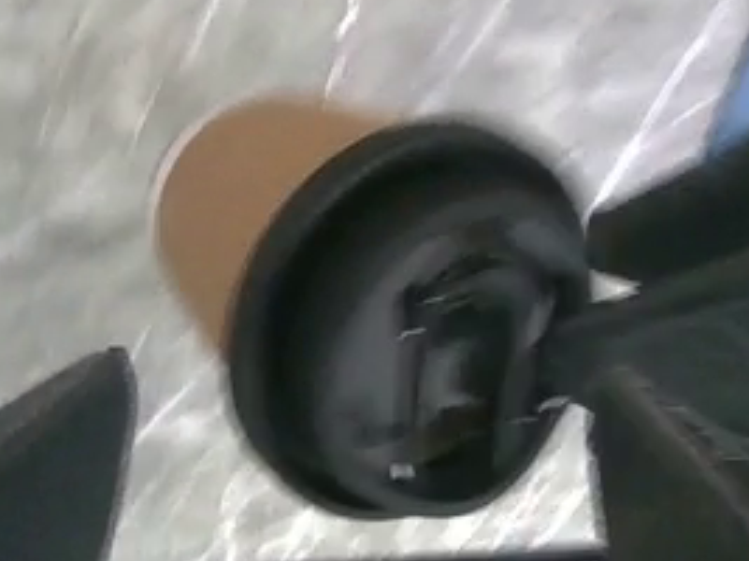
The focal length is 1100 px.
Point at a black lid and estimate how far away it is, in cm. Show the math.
Position in the image: (408, 287)
Opposite edges: (356, 515), (457, 123)
Size in pixels = sqrt((457 - 356)**2 + (515 - 123)**2) = 405 px
True size ~ 8.2 cm
Distance = focal length * true size / size in pixels = 1100 * 8.2 / 405 = 22.3 cm
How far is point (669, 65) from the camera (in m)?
0.37
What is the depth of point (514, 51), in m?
0.33
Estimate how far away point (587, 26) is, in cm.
34.6
